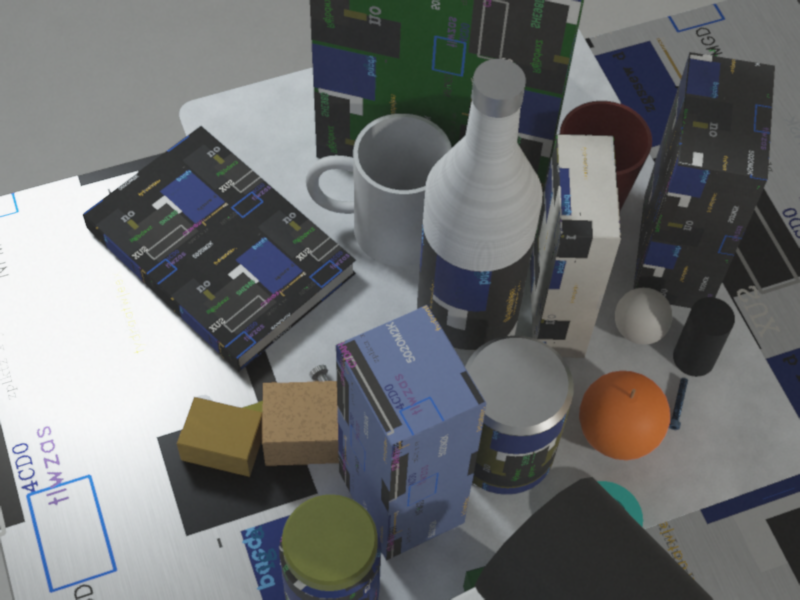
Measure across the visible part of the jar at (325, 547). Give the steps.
Actual size ≈ 6.3 cm
Endpoints: (279, 547), (380, 547)
Size in pixels = 380 - 279 = 101 px
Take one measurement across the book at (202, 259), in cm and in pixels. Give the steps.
Actual size ≈ 12.7 cm
Endpoints: (164, 301), (271, 187)
Size in pixels = √((271 - 164)² + (301 - 187)²) = 156 px
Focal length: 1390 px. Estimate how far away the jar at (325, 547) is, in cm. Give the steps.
Distance = focal length · actual size / size in pixels = 1390 · 6.3 / 101 = 86.7 cm
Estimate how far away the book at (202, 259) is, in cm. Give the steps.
Distance = focal length · actual size / size in pixels = 1390 · 12.7 / 156 = 113.2 cm
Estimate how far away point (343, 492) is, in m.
0.995
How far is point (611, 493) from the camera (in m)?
0.980
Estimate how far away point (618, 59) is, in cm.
120.3
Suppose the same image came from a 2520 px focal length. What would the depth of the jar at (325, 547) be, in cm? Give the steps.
Distance = focal length · actual size / size in pixels = 2520 · 6.3 / 101 = 157.2 cm
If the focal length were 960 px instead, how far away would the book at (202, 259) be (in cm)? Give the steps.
Distance = focal length · actual size / size in pixels = 960 · 12.7 / 156 = 78.2 cm
